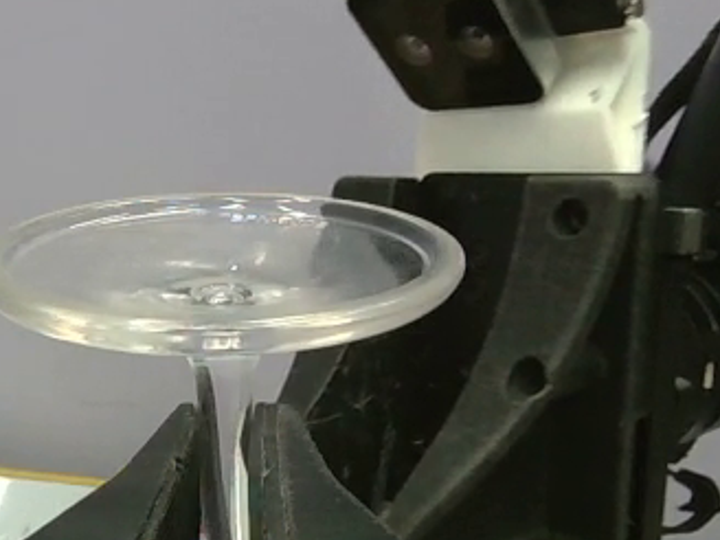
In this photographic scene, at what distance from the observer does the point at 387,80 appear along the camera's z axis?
64.7 centimetres

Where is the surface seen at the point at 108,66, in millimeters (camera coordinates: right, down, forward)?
(-204, -164, 686)

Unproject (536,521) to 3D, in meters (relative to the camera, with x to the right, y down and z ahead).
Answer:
(0.037, 0.053, 0.182)

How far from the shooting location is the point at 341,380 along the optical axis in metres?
0.190

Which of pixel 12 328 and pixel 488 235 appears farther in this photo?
pixel 12 328

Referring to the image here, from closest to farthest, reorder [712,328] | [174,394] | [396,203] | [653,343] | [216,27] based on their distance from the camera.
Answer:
[653,343] < [396,203] < [712,328] < [216,27] < [174,394]

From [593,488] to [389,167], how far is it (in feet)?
1.678

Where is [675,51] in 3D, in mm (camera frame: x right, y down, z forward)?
(207, -144, 601)

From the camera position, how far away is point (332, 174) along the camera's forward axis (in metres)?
0.685

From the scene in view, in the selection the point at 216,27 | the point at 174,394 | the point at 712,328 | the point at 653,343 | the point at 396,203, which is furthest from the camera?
the point at 174,394

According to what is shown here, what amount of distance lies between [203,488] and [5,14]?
66.6 centimetres

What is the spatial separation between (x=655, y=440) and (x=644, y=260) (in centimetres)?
3.9

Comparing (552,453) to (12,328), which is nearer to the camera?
(552,453)

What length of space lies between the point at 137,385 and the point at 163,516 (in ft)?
2.436

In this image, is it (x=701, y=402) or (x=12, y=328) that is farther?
(x=12, y=328)

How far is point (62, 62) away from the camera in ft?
2.272

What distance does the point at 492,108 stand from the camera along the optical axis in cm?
21.0

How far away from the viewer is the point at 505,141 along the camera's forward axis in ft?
0.684

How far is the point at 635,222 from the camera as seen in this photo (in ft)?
0.563

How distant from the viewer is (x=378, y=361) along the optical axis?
197 mm

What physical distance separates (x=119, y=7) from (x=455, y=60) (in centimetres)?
53.2

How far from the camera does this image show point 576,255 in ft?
0.553
